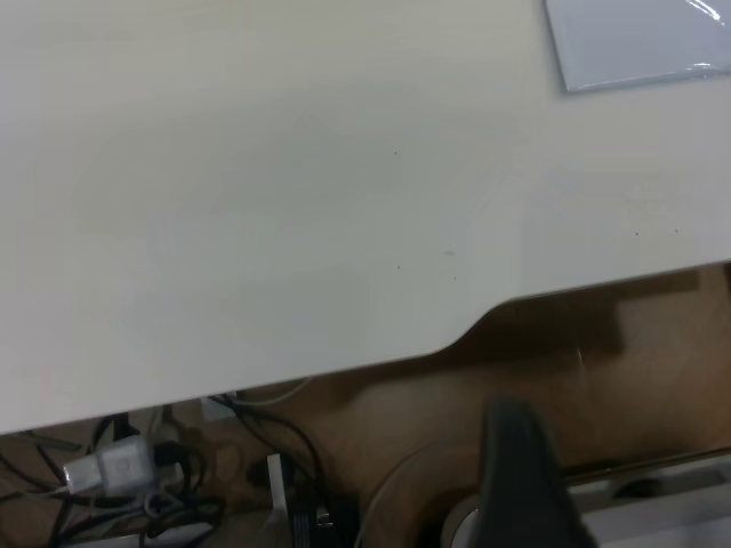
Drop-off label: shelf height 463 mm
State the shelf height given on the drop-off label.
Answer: 463 mm
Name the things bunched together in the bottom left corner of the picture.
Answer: tangled cables and plugs
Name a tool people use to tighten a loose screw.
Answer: a screwdriver
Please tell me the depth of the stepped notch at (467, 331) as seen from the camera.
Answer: 0.442 meters
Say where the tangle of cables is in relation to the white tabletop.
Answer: The tangled cables are below the edge of the white tabletop.
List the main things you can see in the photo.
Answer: white tabletop, shiny flat sheet, cables, plugs, brown floor
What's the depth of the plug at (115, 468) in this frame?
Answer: 1.152 meters
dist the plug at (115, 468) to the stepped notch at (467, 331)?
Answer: 0.899 meters
